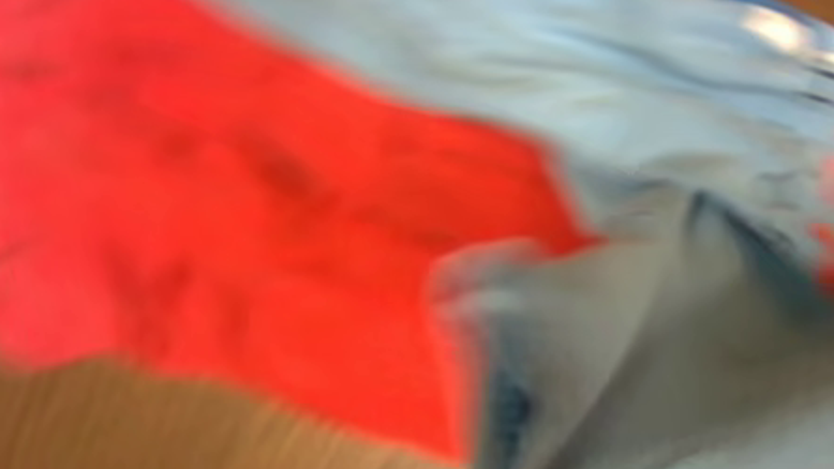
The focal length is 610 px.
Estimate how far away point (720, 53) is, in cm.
25.6
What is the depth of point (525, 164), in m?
0.27
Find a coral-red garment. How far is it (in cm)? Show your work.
Pixel: (208, 209)
Edges: (178, 374), (250, 38)
Apparent size = sqrt((250 - 178)**2 + (374 - 38)**2) = 344 px
Actual size ~ 16.8 cm
Distance from the camera = focal length * actual size / apparent size = 610 * 16.8 / 344 = 29.8 cm
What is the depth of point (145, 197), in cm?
29.3
